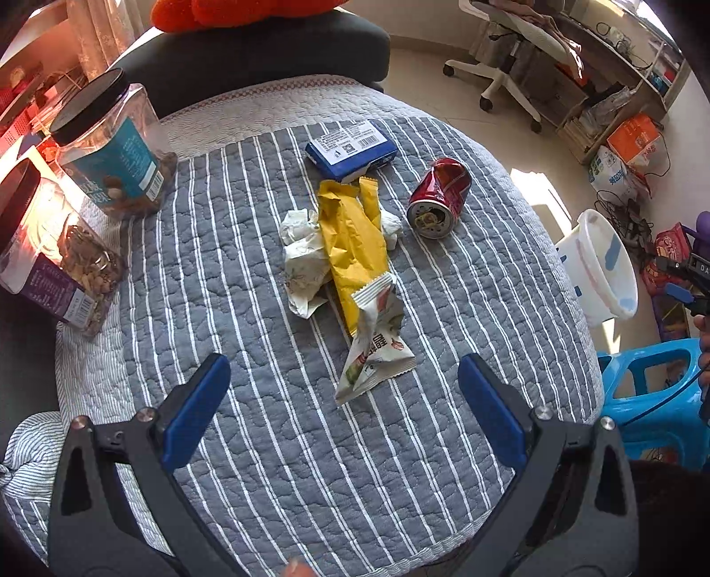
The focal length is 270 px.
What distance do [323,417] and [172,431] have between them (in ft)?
0.510

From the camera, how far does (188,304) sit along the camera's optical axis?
221mm

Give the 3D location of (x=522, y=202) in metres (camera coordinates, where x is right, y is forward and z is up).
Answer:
(0.253, 0.314, 0.108)

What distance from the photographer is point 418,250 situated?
0.266 metres

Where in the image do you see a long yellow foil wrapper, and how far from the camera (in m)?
(352, 249), 0.214 m

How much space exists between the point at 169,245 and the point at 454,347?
29.3 centimetres

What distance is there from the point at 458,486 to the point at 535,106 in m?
1.878

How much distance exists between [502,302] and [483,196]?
14.1cm

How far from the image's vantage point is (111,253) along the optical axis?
0.208m

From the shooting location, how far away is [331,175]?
269 mm

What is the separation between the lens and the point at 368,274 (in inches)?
8.28

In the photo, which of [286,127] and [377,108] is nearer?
[286,127]

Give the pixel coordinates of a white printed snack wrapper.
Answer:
(374, 340)

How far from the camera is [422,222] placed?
25.7cm

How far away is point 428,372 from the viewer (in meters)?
0.219

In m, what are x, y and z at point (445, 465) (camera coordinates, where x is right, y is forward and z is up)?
(0.090, 0.186, -0.163)

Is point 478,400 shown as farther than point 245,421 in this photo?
No

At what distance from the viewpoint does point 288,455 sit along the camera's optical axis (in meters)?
0.181

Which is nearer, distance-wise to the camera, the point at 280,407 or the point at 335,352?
the point at 280,407

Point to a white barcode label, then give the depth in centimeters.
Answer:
[351,148], 27.5 centimeters
